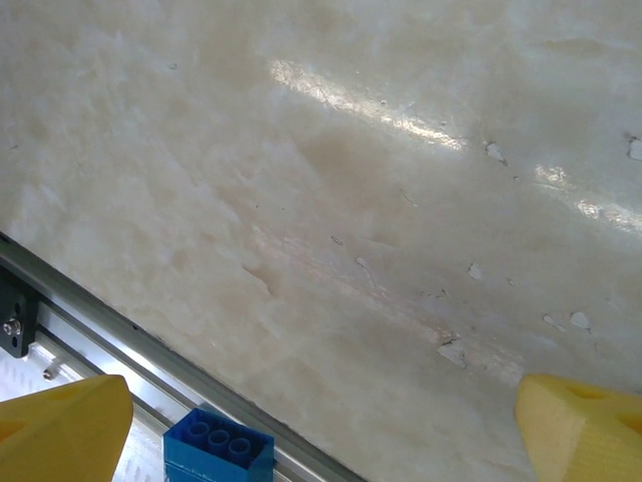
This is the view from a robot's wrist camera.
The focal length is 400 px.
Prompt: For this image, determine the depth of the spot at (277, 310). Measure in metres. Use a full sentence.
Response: The distance from the camera to the spot at (277, 310) is 0.230 metres.

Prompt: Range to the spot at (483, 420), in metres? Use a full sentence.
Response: From where the picture was taken, the spot at (483, 420) is about 0.196 metres away.

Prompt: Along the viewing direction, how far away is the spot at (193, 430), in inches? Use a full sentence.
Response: In this image, the depth of the spot at (193, 430) is roughly 10.1 inches.

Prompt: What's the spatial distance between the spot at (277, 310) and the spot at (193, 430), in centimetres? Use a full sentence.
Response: The estimated distance from the spot at (193, 430) to the spot at (277, 310) is 10.6 centimetres.

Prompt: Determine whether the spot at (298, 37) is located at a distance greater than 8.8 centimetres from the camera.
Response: yes

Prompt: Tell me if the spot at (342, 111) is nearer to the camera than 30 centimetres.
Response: yes

